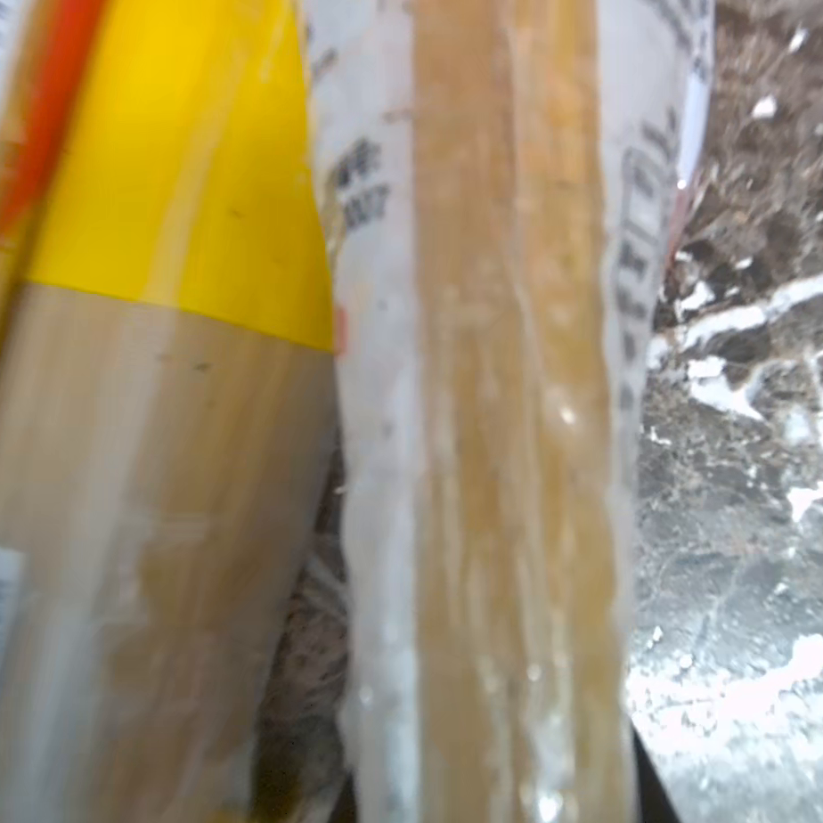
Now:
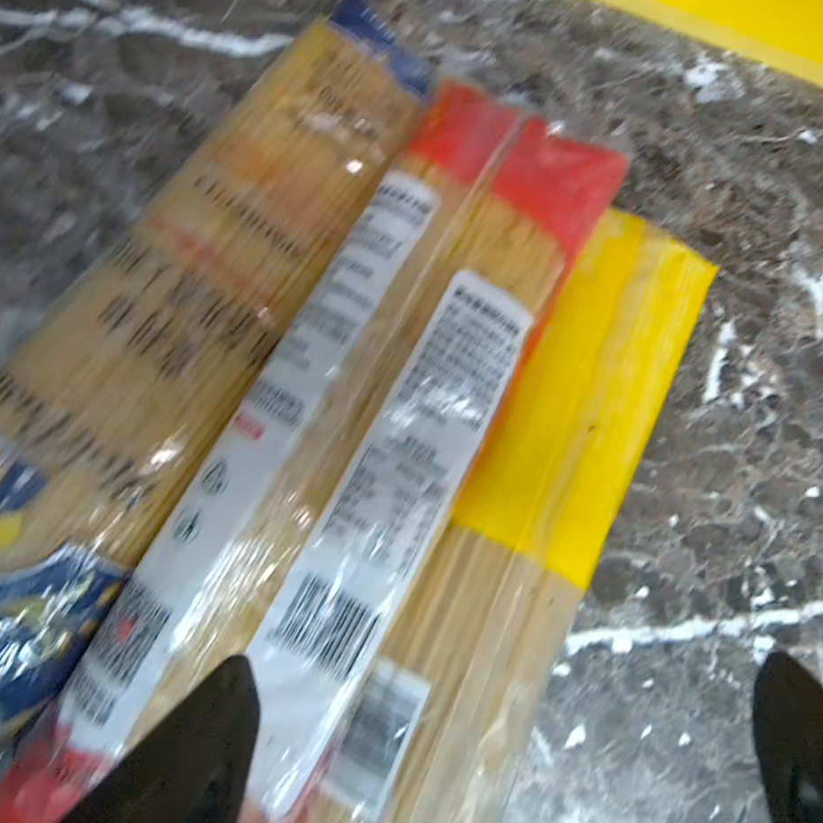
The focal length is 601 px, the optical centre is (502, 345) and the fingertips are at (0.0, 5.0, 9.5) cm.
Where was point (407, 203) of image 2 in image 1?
out of view
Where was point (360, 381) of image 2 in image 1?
out of view
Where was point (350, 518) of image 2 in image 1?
out of view
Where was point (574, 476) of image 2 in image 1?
[221, 152]
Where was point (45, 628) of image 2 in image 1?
out of view
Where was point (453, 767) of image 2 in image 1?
[73, 675]
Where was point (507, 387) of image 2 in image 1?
[36, 6]
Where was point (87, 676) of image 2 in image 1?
out of view
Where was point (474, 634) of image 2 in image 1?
[77, 457]
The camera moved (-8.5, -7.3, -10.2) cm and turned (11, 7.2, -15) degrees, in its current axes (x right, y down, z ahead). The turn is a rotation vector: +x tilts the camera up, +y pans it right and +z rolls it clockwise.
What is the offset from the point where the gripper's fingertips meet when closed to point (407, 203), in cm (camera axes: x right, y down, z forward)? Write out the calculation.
Match in image 1: out of view, so can't triangulate
Estimated depth ≈ 21.1 cm
Right of the camera ≈ -3.3 cm
Down from the camera ≈ -4.7 cm
From the fingertips = (right, down, depth) − fingertips = (-3.3, -4.7, 21.1) − (0.0, 5.0, 9.5) = (-3.3, -9.7, 11.6) cm
Would closing now pinch that exact spot? no
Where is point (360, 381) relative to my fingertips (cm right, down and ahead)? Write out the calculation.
Match in image 1: out of view, so can't triangulate
Estimated depth ≈ 19.5 cm
Right of the camera = (x − centre x) × depth ÷ focal length = (360 − 502) × 19.5 ÷ 601 = -4.6 cm
Down from the camera = (y − centre y) × depth ÷ focal length = (381 − 345) × 19.5 ÷ 601 = 1.2 cm
From the fingertips = (right, down, depth) − fingertips = (-4.6, 1.2, 19.5) − (0.0, 5.0, 9.5) = (-4.6, -3.8, 10.0) cm
Would closing now pinch that exact spot? no
